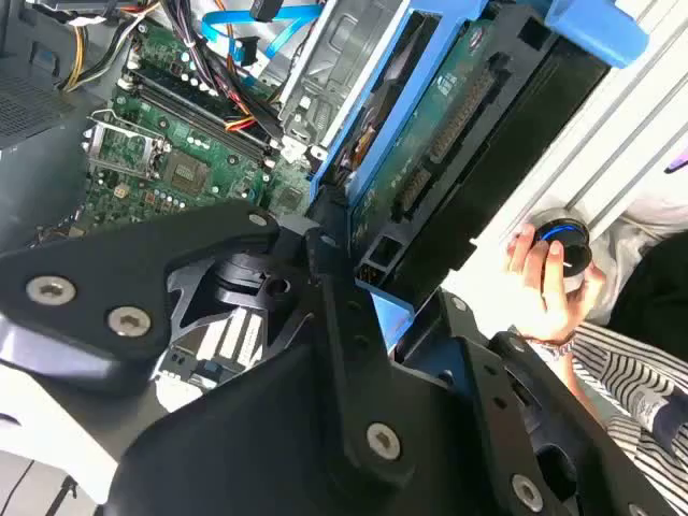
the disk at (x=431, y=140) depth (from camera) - 0.105 m.
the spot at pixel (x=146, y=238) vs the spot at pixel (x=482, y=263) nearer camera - The spot at pixel (x=146, y=238).
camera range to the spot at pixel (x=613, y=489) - 0.077 m.
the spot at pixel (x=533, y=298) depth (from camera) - 0.460 m.
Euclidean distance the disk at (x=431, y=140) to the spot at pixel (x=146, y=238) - 0.069 m.
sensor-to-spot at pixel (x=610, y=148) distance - 0.444 m.
